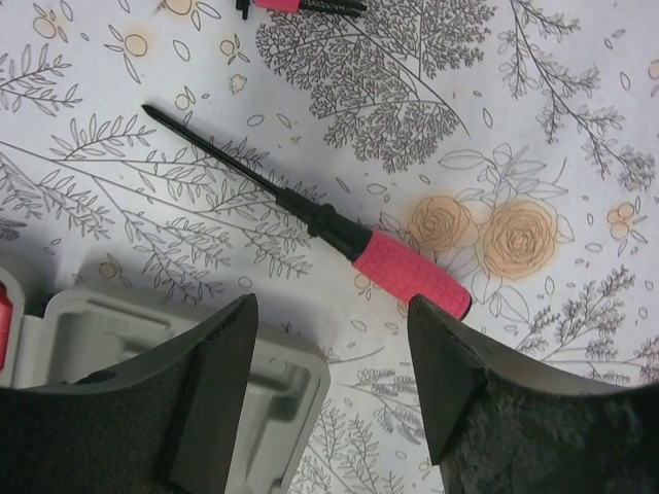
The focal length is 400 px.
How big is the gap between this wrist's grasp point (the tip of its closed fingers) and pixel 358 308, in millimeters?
49

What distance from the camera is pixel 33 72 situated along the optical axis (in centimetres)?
15.7

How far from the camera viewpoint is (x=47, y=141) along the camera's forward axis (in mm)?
165

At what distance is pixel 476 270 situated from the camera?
0.639 feet

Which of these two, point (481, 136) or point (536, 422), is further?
point (481, 136)

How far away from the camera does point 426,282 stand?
0.566ft

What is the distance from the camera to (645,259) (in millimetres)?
199

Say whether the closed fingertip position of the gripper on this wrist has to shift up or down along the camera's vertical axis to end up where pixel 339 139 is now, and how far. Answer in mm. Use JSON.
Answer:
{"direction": "up", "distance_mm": 67}

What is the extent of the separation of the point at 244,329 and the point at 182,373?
0.165 feet

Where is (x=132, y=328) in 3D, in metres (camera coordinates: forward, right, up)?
(0.189, -0.095, -0.036)

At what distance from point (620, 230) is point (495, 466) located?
0.174m

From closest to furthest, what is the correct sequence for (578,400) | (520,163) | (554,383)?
(578,400) → (554,383) → (520,163)

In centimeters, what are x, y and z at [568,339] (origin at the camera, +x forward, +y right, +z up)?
(21.0, 12.4, -4.6)

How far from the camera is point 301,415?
0.185 meters

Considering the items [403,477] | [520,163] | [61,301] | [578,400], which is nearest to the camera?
[578,400]

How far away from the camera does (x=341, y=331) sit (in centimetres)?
19.9

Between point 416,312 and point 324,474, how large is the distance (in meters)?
0.144

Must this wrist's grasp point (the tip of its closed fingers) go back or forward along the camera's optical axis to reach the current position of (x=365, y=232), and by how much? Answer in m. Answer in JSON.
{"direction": "forward", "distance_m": 0.024}

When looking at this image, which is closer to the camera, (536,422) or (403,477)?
(536,422)

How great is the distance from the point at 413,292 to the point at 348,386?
67 mm

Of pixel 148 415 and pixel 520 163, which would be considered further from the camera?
pixel 520 163

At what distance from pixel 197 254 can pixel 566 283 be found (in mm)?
180

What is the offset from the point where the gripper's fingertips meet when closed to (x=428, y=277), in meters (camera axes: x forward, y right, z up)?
(0.023, 0.042, 0.008)

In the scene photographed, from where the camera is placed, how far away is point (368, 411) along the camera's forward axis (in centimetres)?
21.4

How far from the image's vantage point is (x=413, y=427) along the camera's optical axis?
21.9 centimetres

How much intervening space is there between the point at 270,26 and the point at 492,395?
154 mm

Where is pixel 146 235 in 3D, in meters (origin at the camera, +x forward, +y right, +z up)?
(0.179, -0.083, 0.007)
